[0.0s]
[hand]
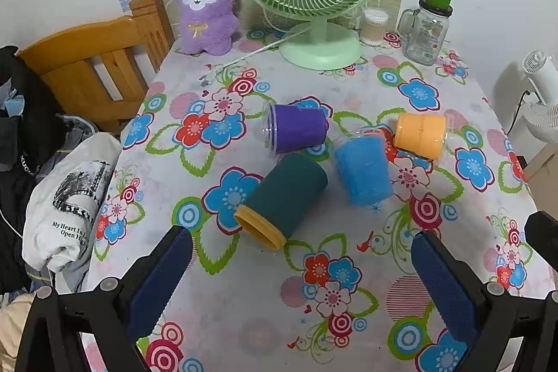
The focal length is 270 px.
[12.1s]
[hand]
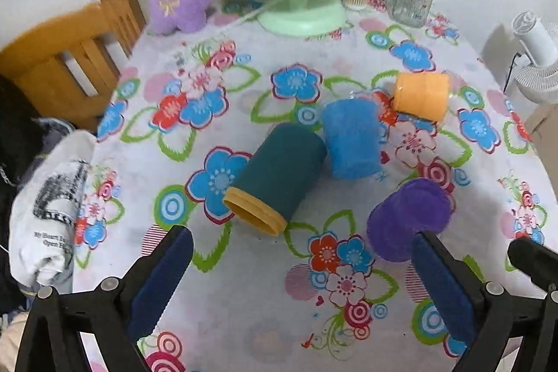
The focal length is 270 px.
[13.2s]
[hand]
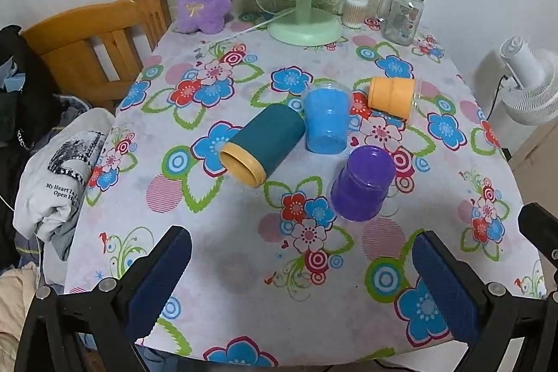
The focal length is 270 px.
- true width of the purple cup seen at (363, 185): 57 millimetres
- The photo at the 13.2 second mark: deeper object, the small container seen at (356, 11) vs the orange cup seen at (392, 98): the small container
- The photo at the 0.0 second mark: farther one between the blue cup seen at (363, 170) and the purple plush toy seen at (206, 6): the purple plush toy
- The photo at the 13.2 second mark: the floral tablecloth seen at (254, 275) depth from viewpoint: 273 millimetres
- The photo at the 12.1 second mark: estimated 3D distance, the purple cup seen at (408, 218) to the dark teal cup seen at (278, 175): 121 millimetres
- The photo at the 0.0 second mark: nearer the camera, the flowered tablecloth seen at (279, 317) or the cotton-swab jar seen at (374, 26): the flowered tablecloth
